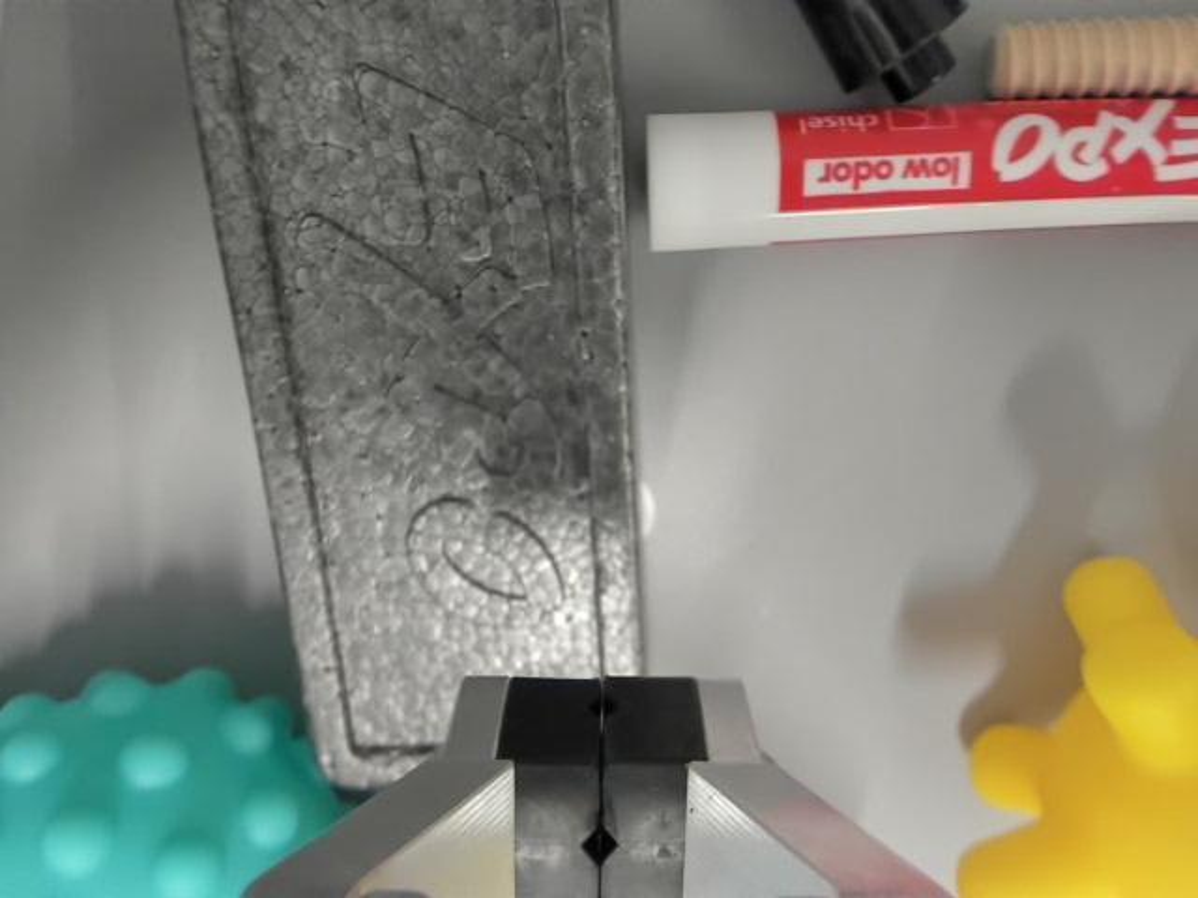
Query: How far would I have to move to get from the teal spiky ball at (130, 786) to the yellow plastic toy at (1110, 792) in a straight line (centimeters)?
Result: Approximately 13.2 cm
